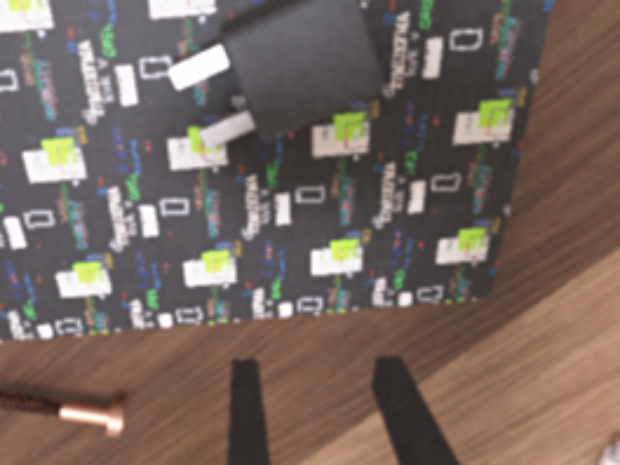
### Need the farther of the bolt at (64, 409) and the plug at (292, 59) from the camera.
The bolt.

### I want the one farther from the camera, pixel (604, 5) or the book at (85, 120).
Pixel (604, 5).

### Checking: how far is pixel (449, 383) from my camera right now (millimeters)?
316 mm.

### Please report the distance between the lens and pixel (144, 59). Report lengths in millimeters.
196 mm.

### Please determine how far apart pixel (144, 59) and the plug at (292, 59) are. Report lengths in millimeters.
50 mm.

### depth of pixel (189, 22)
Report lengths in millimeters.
194 mm.

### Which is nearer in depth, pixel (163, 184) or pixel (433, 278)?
Pixel (163, 184).

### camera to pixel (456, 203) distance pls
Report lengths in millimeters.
244 mm.

